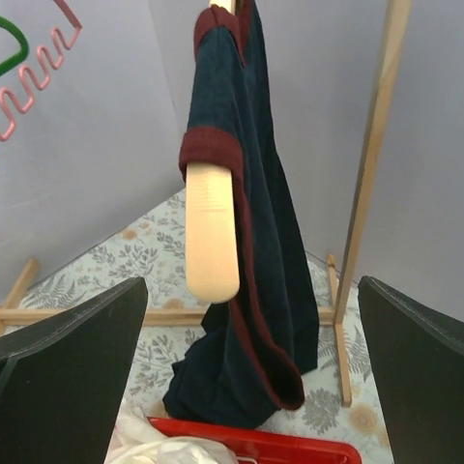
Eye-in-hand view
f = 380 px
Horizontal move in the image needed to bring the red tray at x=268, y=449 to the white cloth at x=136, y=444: left.
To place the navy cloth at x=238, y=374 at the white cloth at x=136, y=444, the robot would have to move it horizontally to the left in the image.
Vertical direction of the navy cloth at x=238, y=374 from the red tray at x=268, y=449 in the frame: up
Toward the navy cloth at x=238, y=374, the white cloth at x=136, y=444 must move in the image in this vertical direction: up.
